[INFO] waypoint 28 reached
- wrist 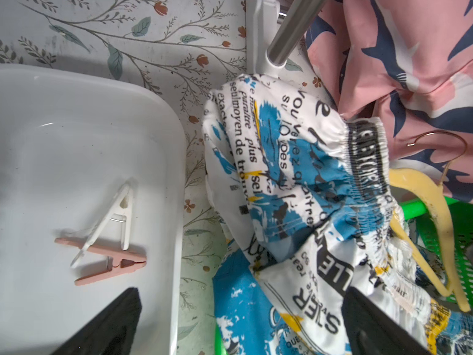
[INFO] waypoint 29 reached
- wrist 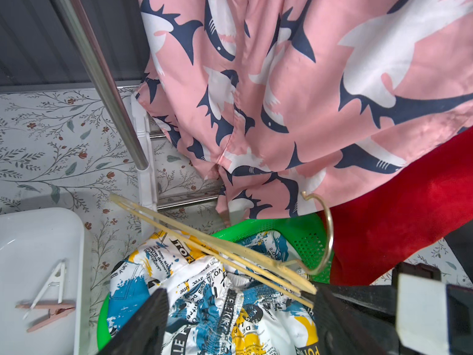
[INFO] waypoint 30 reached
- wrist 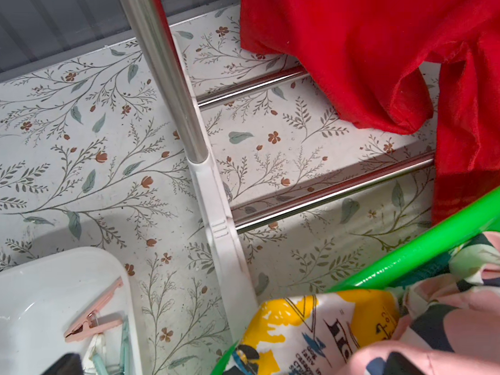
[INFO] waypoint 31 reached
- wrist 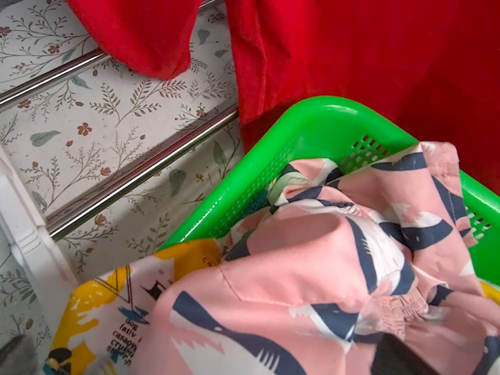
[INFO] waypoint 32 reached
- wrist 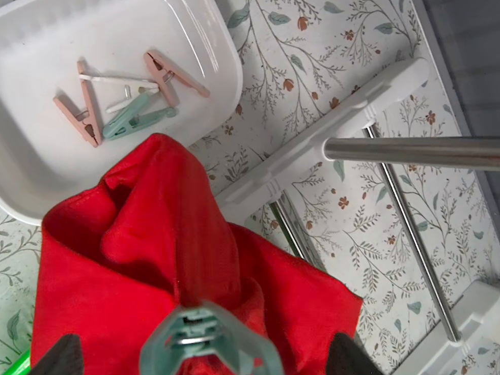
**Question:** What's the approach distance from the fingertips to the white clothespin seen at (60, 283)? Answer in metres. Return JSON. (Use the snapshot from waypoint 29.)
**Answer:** {"result_m": 0.165}

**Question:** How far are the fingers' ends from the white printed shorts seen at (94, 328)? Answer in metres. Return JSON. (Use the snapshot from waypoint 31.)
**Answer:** {"result_m": 0.110}

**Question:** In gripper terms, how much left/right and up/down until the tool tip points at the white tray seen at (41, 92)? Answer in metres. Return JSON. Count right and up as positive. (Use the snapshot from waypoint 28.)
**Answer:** {"right_m": -0.159, "up_m": 0.073}

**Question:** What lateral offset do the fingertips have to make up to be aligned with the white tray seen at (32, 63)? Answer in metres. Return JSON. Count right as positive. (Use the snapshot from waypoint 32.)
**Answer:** {"right_m": -0.161}

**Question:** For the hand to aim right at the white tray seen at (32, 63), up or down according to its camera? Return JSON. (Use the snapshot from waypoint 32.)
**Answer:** {"result": "up"}

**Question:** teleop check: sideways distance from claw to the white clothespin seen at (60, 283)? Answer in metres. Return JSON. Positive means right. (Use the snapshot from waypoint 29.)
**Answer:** {"right_m": -0.290}

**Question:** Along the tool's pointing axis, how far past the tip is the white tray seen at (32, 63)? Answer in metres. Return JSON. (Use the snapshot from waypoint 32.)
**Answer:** {"result_m": 0.265}

